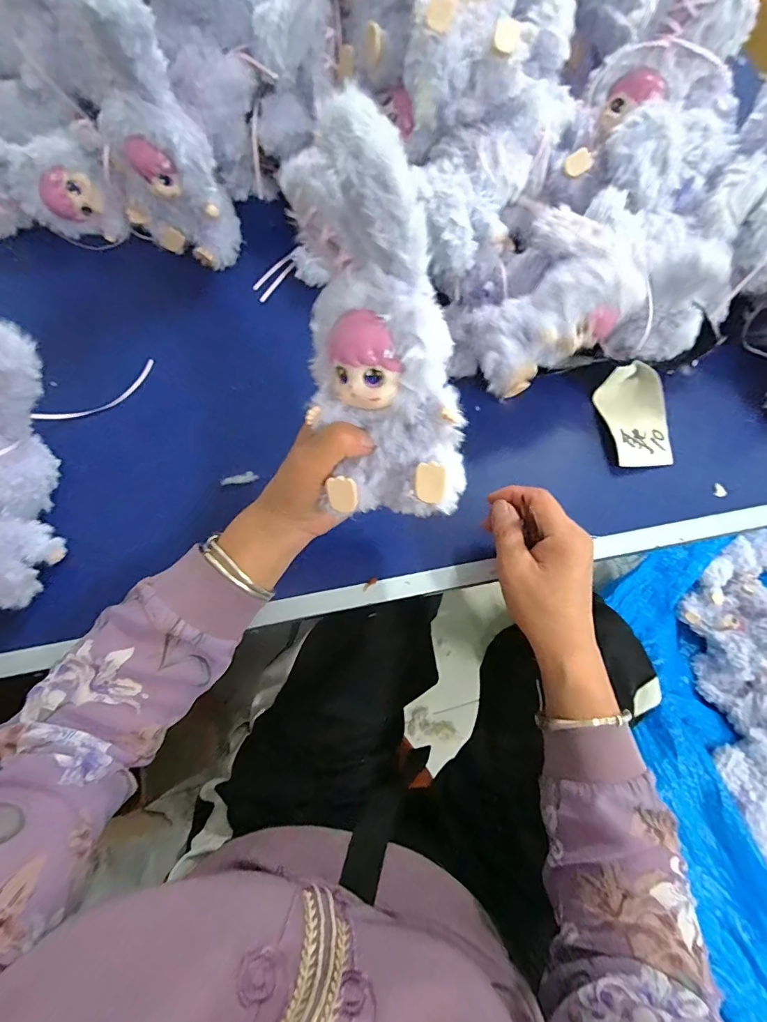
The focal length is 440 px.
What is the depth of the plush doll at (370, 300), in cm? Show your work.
Opposite edges: (332, 91), (403, 515)
Real size ≈ 27.0 cm
Size in the image = √((403 - 332)² + (515 - 91)²) = 430 px
Distance from the camera = focal length · real size / size in the image = 440 · 27.0 / 430 = 27.6 cm
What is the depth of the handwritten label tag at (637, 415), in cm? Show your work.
Opposite edges: (623, 365), (638, 468)
Real size ≈ 10.4 cm
Size in the image = √((638 - 623)² + (468 - 365)²) = 104 px
Distance from the camera = focal length · real size / size in the image = 440 · 10.4 / 104 = 44.0 cm
